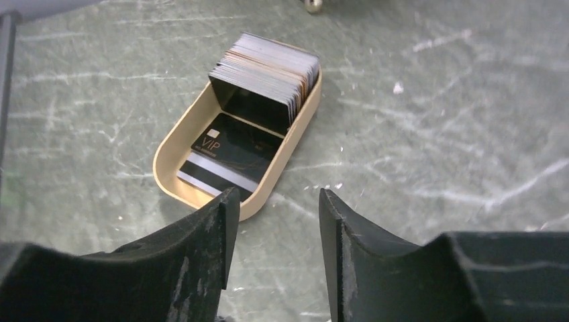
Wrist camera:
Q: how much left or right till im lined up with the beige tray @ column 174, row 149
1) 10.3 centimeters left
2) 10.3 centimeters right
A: 1
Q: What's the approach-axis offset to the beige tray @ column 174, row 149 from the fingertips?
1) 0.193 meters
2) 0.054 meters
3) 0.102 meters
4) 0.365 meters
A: 3
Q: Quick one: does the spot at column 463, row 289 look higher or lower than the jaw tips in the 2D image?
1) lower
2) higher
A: 1
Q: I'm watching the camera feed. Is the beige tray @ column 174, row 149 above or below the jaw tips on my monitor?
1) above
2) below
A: 1
